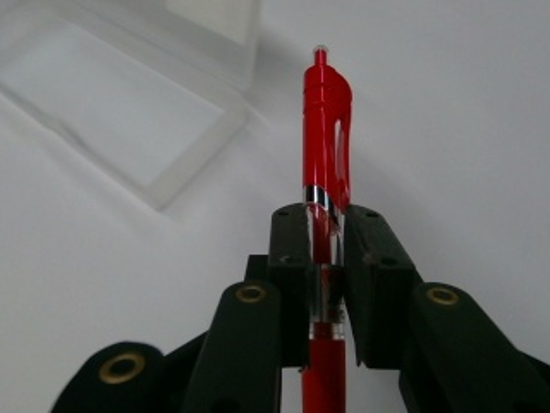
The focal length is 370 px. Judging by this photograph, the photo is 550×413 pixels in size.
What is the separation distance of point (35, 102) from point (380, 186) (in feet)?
0.683

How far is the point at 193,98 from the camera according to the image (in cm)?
21.7

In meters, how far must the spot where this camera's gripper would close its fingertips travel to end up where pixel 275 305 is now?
0.051

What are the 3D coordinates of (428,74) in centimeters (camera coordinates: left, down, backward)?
(-8.7, -7.5, -20.8)

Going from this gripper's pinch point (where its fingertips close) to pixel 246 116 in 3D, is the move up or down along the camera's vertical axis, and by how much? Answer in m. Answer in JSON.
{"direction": "up", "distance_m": 0.056}

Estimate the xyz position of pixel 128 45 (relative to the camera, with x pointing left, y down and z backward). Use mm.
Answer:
(95, -104, -243)

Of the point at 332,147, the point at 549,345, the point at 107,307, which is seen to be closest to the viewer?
the point at 332,147

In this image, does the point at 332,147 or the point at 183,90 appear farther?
the point at 183,90

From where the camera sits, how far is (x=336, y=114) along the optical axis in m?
0.097

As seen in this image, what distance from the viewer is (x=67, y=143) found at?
0.211 m

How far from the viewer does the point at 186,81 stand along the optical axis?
8.80 inches

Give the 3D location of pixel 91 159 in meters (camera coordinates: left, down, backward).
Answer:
(0.099, -0.026, -0.204)

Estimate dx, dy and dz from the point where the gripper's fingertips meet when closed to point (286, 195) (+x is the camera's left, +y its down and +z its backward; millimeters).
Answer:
(7, -12, -70)

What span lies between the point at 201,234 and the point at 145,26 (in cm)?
14.3

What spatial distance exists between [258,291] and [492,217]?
0.142 m

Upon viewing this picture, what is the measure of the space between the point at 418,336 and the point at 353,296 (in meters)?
0.019

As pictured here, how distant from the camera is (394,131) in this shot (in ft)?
0.632

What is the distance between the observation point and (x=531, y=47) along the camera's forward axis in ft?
0.691

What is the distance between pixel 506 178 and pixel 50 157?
0.774 feet

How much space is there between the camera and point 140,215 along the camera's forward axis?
18.5 centimetres

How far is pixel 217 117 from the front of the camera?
0.208 m

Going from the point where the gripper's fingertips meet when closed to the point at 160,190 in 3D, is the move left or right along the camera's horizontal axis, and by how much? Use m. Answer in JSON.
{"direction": "left", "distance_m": 0.070}

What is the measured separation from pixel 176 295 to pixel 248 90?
12.1 cm

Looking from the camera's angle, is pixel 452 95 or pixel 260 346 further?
pixel 452 95

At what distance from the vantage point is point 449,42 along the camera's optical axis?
0.717ft

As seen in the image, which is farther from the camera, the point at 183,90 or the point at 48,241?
the point at 183,90

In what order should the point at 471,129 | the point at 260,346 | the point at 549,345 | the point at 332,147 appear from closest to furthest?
the point at 260,346 < the point at 332,147 < the point at 549,345 < the point at 471,129
